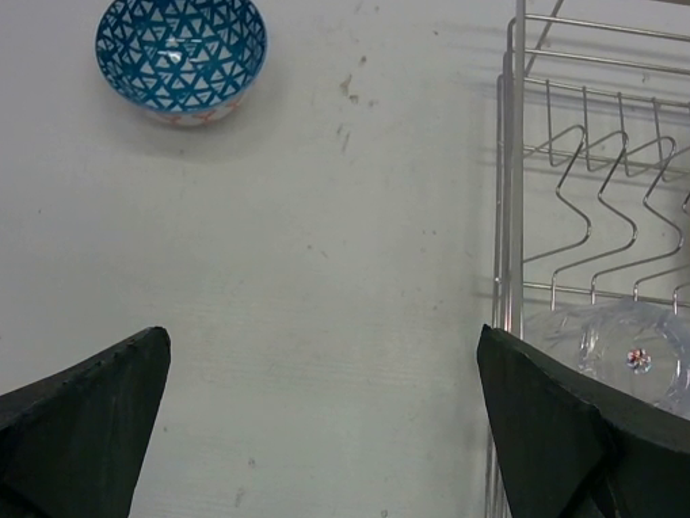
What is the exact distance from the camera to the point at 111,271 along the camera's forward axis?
37.5 centimetres

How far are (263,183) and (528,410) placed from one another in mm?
321

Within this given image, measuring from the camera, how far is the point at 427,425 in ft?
1.17

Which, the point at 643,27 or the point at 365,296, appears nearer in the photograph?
the point at 365,296

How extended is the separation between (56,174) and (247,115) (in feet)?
0.49

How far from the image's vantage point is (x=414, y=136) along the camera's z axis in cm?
42.4

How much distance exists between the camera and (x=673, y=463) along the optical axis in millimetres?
66

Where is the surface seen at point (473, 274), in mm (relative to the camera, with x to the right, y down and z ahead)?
(96, 12, 393)

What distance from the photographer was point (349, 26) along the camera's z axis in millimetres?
452

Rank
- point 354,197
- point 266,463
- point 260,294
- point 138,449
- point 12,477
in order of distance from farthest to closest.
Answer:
1. point 354,197
2. point 260,294
3. point 266,463
4. point 138,449
5. point 12,477

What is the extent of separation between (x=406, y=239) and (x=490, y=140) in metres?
0.11

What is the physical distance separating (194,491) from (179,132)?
26.1 cm

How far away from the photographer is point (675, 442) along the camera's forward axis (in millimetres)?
70

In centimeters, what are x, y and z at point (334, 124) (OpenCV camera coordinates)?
(-0.9, -10.7, 42.3)

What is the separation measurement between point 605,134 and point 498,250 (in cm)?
14.3

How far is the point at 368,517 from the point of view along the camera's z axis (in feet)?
1.11

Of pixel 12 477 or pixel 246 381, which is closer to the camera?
pixel 12 477

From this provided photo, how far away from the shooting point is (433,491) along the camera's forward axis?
345mm

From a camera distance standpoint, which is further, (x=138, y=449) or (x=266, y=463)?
(x=266, y=463)

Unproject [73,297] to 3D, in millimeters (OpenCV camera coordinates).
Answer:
(-189, 27, 367)

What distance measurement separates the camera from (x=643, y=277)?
39.7 cm

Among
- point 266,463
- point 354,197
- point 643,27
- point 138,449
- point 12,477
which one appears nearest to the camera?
point 12,477

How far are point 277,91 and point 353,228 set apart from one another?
0.13 metres
